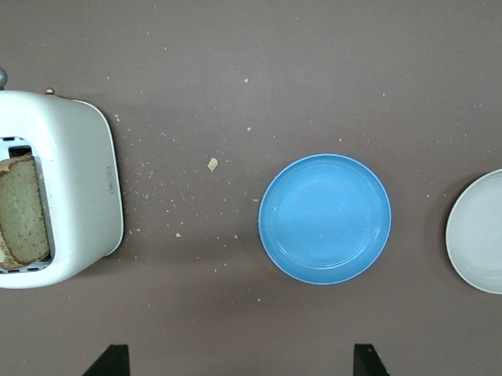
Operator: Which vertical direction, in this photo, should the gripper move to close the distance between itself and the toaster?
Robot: up
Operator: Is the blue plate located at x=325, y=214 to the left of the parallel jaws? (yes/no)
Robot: no
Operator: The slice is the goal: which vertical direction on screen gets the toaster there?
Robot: down
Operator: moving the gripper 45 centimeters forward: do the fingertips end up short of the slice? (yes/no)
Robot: no
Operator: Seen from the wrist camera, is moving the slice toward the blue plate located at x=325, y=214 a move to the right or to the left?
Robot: right
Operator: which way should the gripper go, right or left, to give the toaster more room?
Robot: right
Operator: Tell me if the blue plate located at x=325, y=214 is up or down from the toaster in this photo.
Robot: down
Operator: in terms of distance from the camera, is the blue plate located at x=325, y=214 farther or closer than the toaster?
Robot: farther
